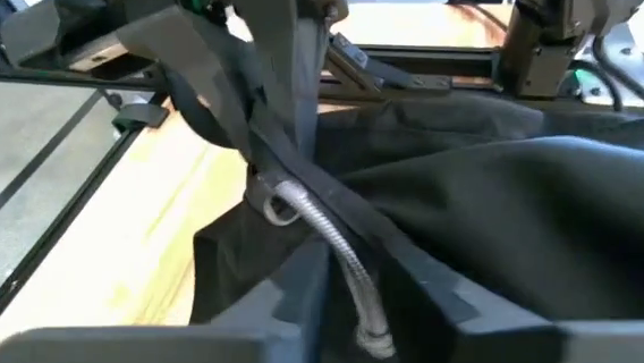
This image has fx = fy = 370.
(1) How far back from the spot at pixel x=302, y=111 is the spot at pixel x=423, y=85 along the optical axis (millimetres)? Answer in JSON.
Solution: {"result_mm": 200}
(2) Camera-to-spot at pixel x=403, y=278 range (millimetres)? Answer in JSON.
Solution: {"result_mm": 84}
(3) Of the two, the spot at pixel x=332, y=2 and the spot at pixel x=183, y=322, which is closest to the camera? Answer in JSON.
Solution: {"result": "spot at pixel x=332, y=2"}
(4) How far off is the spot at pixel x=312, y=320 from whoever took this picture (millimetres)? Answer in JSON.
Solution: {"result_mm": 73}
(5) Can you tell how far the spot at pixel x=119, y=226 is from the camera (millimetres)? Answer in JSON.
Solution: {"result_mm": 299}
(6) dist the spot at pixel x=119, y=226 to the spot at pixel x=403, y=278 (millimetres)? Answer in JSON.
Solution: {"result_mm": 284}
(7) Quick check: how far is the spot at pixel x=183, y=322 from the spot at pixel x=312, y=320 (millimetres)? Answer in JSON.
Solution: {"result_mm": 200}
